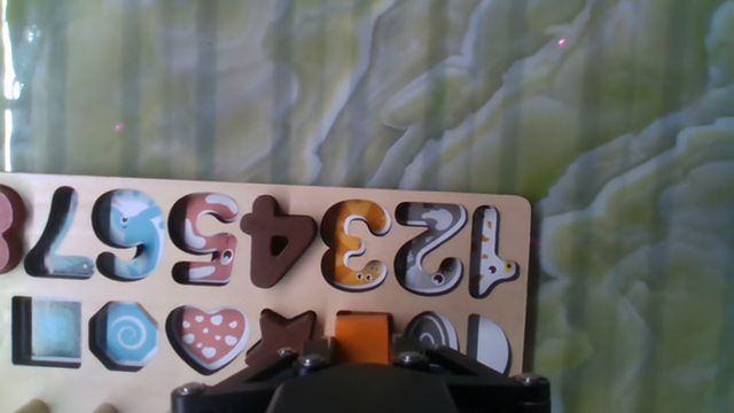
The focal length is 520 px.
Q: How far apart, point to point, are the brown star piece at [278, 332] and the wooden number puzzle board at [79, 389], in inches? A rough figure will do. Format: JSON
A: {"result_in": 5}
